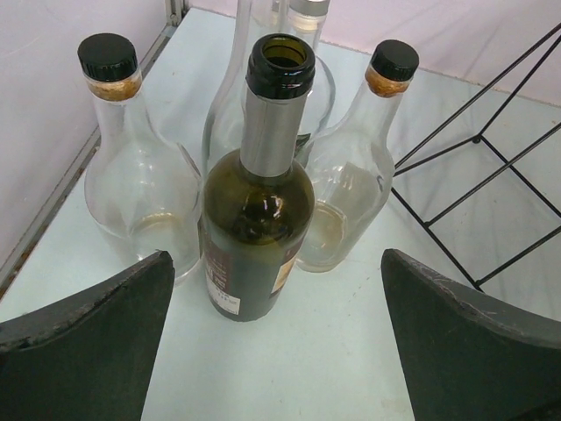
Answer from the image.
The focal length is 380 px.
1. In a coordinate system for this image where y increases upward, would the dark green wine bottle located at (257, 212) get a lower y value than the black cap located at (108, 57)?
yes
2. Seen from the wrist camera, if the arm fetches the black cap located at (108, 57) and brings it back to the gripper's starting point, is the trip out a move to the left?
yes
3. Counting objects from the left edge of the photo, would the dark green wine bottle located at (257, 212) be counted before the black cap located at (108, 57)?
no
